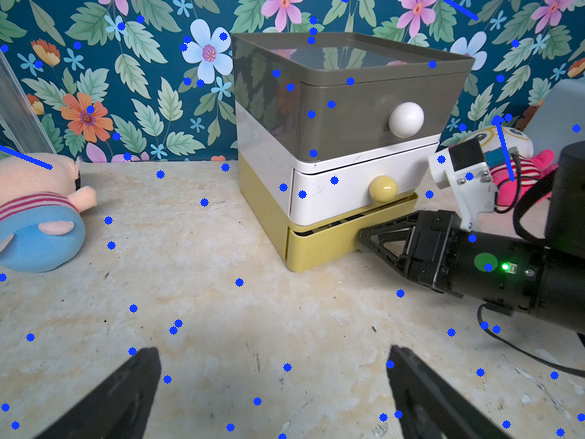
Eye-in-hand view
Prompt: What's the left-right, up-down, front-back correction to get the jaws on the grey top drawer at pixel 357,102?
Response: Right by 2.7 in, up by 3.1 in, forward by 6.6 in

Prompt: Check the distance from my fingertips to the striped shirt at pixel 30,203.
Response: 13.6 in

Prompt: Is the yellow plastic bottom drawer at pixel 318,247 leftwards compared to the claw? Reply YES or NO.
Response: NO

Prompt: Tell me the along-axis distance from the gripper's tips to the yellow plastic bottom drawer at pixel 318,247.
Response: 7.7 in

